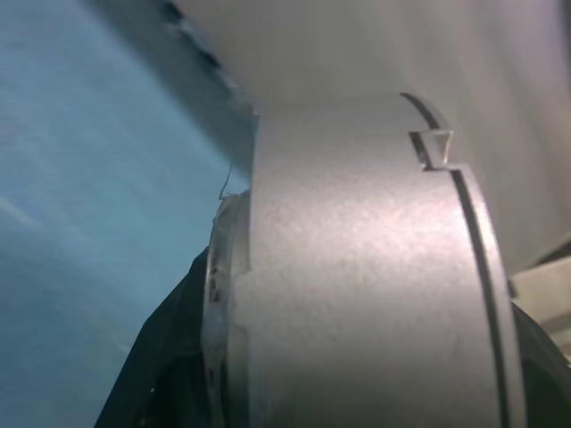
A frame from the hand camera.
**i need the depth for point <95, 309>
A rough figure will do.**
About 16 cm from the camera.

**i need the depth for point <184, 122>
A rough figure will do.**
About 36 cm from the camera.

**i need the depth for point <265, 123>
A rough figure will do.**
About 7 cm from the camera.

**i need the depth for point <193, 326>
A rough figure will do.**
About 7 cm from the camera.

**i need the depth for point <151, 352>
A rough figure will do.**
About 6 cm from the camera.

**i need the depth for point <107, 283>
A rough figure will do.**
About 17 cm from the camera.

